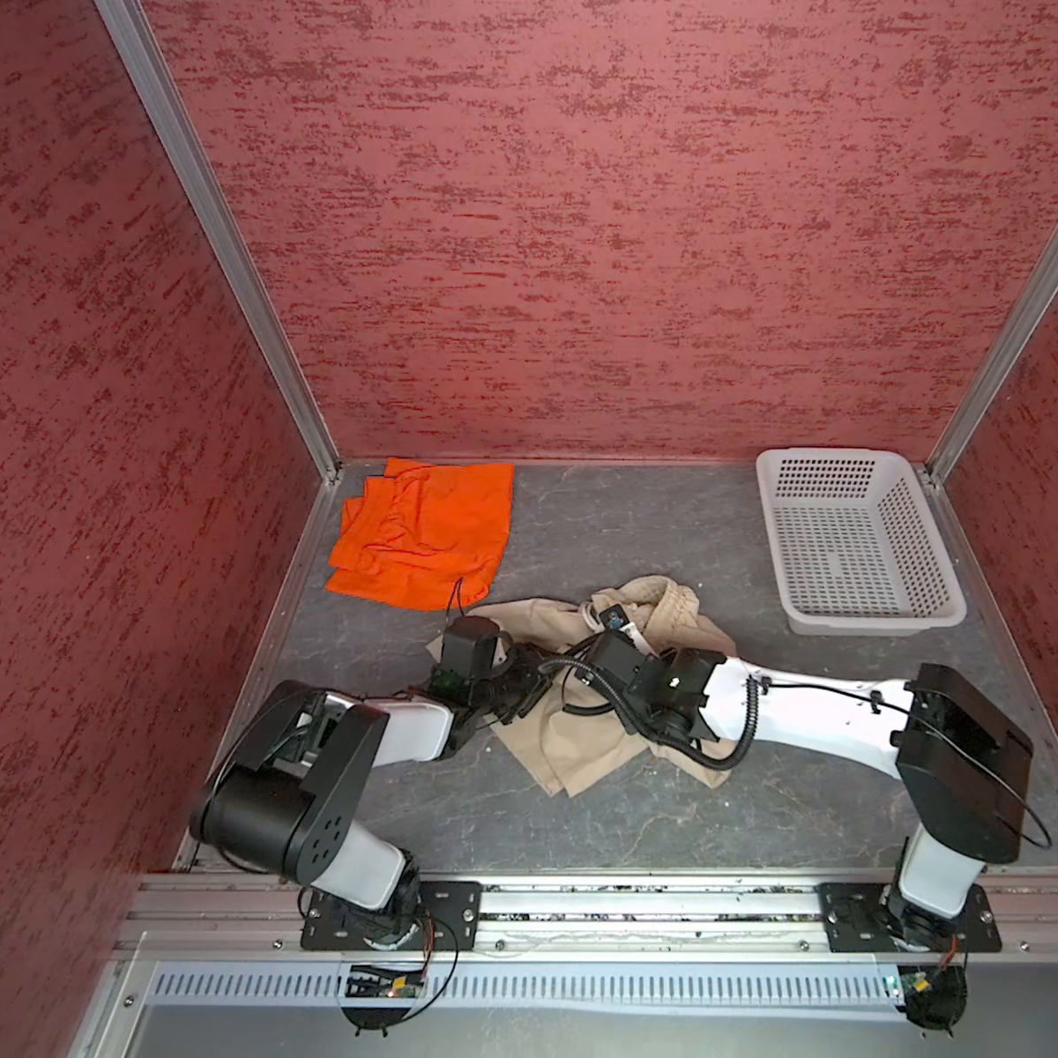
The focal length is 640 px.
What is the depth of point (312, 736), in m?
0.518
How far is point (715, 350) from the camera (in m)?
1.071
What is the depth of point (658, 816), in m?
0.831
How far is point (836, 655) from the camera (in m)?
0.990
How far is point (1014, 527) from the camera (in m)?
1.067
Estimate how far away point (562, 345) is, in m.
1.059
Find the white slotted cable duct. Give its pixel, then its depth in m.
(301, 985), 0.714 m
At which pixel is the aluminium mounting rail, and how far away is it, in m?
(527, 919), 0.765 m
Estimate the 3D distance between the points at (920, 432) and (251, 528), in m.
1.195
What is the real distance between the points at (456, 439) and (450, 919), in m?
0.801
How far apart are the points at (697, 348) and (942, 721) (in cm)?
71.8
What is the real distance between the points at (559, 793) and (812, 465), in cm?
68.9
